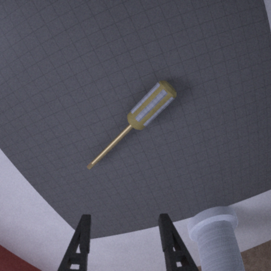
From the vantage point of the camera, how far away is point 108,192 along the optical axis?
0.308 m

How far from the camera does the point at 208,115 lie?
0.243 m

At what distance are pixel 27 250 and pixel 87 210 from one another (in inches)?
10.06

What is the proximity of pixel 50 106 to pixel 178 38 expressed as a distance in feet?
0.492

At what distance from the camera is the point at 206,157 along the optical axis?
27.8cm

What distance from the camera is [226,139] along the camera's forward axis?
0.264 m

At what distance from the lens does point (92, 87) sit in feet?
0.722

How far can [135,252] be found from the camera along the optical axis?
16.64 inches

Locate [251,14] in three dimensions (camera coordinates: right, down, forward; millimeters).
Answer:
(119, -117, 181)

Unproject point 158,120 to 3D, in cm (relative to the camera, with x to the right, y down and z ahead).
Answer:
(2.5, -1.6, 24.5)

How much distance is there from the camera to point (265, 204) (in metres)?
0.351

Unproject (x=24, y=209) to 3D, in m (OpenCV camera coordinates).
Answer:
(-0.187, 0.130, 0.338)

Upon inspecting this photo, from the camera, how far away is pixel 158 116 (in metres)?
0.243

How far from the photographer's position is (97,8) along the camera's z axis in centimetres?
17.6
